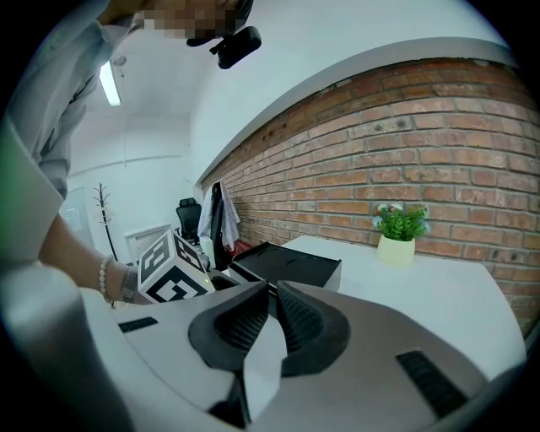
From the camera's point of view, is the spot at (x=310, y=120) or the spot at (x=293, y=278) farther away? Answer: spot at (x=310, y=120)
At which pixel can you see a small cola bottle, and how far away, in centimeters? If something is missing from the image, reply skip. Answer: skip
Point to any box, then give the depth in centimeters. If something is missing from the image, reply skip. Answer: (x=287, y=266), 29 centimetres
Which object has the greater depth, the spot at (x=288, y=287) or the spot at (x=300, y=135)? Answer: spot at (x=300, y=135)
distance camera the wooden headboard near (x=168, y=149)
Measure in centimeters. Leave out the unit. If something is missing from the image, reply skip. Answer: skip
